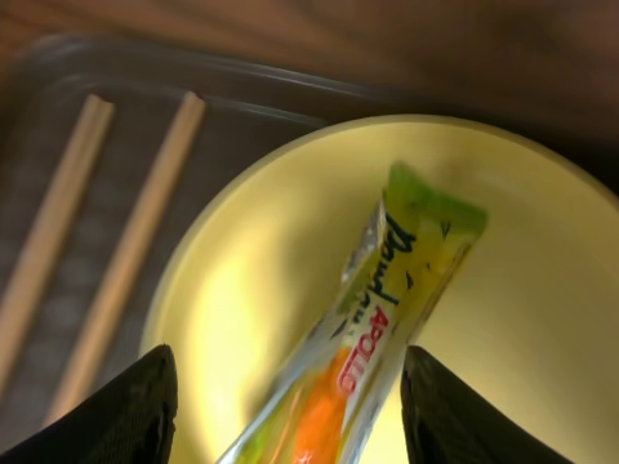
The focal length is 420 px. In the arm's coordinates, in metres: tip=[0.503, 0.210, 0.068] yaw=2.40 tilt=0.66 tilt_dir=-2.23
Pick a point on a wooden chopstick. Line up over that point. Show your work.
Wooden chopstick: at (65, 192)
Where the gripper would land: (294, 361)
Gap right in the image ≈ -0.098 m
Gap up in the image ≈ 0.068 m
Image right, in the arm's axes = (cos(yaw), sin(yaw)) = (cos(2.40), sin(2.40)) = (-0.737, 0.675)
Image up, in the arm's axes = (-sin(yaw), cos(yaw)) = (-0.675, -0.737)
Move = gap right * image right + gap up * image up = -0.098 * (-0.737, 0.675) + 0.068 * (-0.675, -0.737) = (0.026, -0.116) m
New position = tip + move = (0.503, 0.210) + (0.026, -0.116) = (0.529, 0.094) m
Length of the move = sqrt(0.026^2 + (-0.116)^2) = 0.119 m
Lined up before moving (within 0.02 m)? 0.119 >= 0.02, so no
